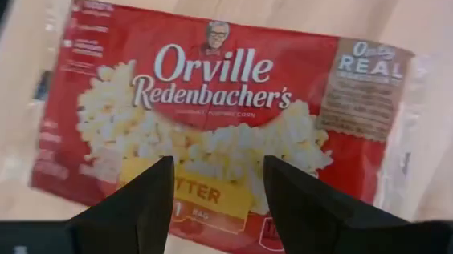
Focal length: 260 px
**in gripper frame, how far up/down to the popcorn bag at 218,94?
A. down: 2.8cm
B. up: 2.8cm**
B.

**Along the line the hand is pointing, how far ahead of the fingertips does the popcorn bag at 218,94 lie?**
1.1cm

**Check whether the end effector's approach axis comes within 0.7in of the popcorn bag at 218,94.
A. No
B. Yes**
A.

